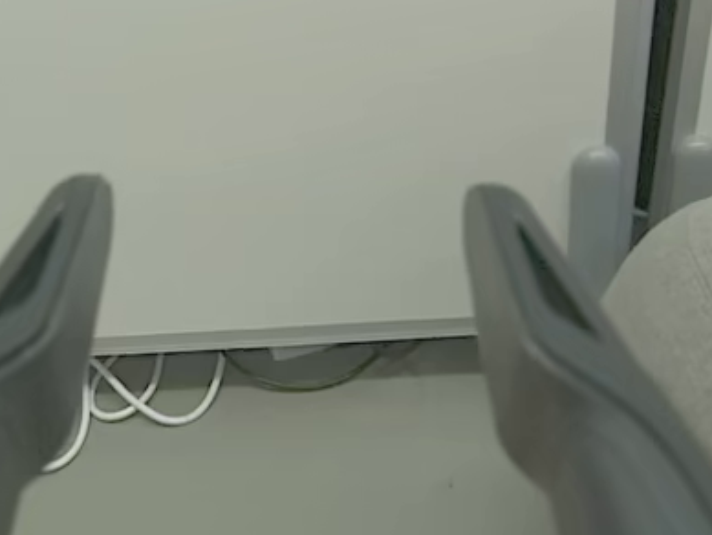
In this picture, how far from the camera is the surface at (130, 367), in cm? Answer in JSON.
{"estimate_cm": 89.8}
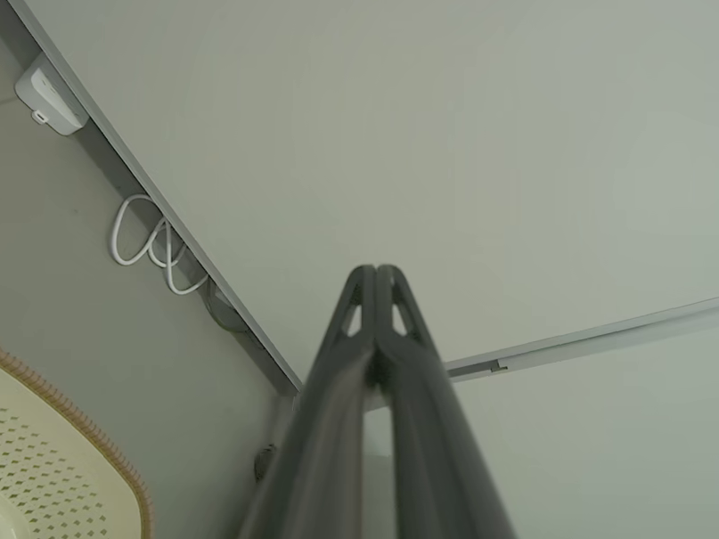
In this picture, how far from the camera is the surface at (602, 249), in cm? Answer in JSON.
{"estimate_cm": 70.4}
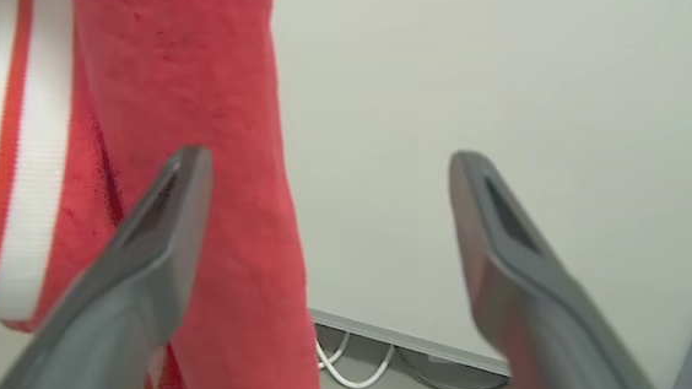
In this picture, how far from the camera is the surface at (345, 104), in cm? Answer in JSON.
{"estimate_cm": 64.5}
